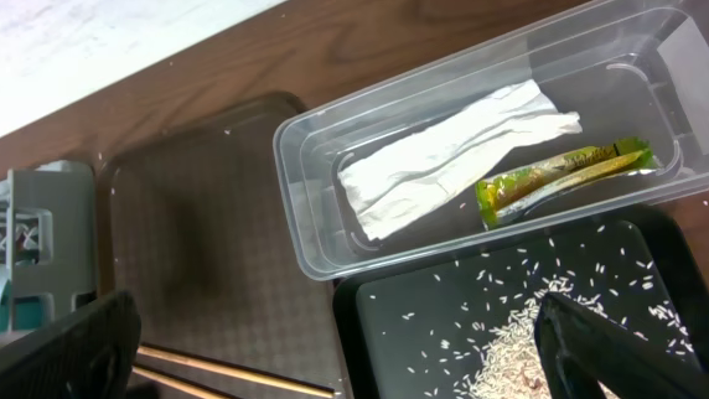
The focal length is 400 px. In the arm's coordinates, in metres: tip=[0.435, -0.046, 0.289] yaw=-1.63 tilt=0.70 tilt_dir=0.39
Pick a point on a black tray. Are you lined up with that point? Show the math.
Black tray: pixel (394, 291)
Where the gripper would land, going straight down: (445, 275)
Error right in the image ~ -0.046 m
Error up in the image ~ -0.016 m
Image right, in the arm's axes = (cos(yaw), sin(yaw)) = (cos(-1.63), sin(-1.63)) = (-0.059, -0.998)
Image up, in the arm's axes = (-sin(yaw), cos(yaw)) = (0.998, -0.059)
Move = error right * image right + error up * image up = -0.046 * (-0.059, -0.998) + (-0.016) * (0.998, -0.059) = (-0.013, 0.047) m
New position = tip + move = (0.435, -0.046) + (-0.013, 0.047) = (0.422, 0.001) m
Distance to move = sqrt((-0.013)**2 + 0.047**2) = 0.049 m
Lined up (within 0.02 m)? 0.049 >= 0.02, so no
